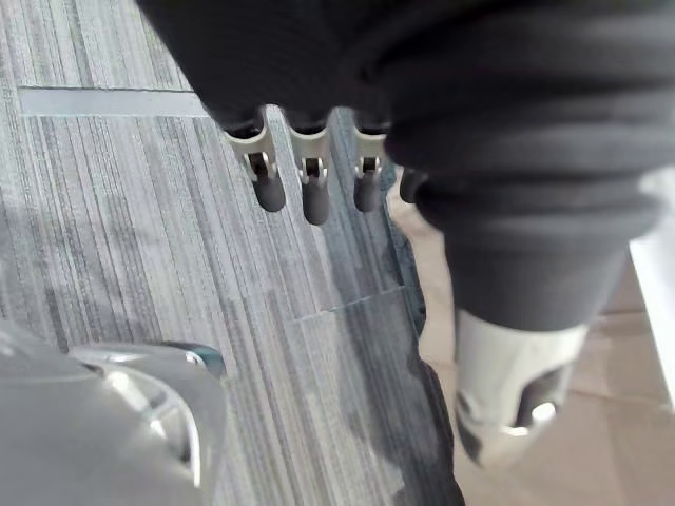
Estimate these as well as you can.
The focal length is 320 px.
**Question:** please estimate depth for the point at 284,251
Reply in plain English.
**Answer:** The distance between the lens and the point at 284,251 is 25.7 inches.

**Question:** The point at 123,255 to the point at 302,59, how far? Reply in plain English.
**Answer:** Going straight from the point at 123,255 to the point at 302,59 covers 22.9 inches.

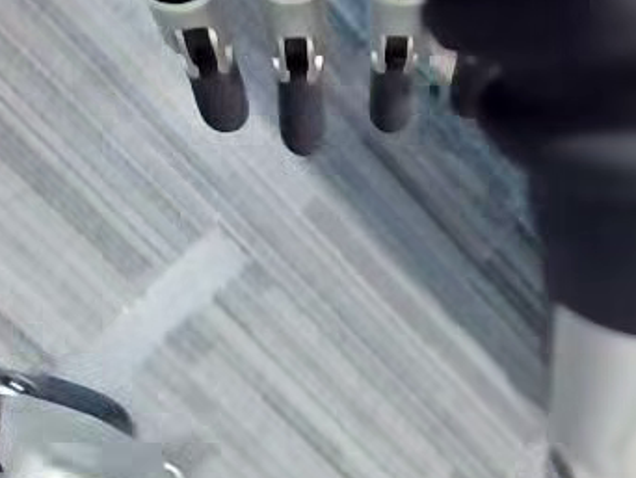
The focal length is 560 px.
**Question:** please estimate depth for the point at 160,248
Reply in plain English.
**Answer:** The distance between the lens and the point at 160,248 is 23.3 inches.

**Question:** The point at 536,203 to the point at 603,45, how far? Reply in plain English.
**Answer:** Going straight from the point at 536,203 to the point at 603,45 covers 0.8 inches.

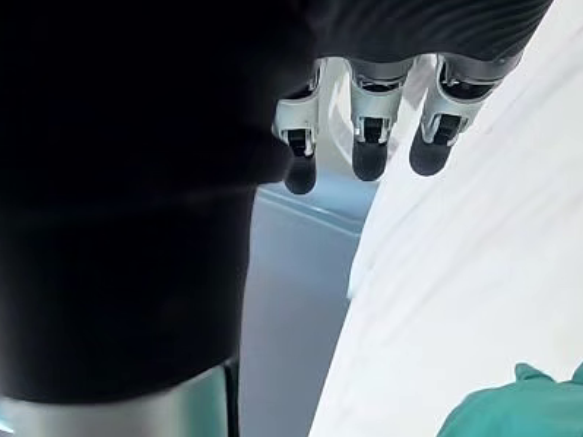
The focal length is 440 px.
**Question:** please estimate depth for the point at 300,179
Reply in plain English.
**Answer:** The distance between the lens and the point at 300,179 is 7.1 inches.

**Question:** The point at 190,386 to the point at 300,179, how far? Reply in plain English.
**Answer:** Going straight from the point at 190,386 to the point at 300,179 covers 4.9 inches.

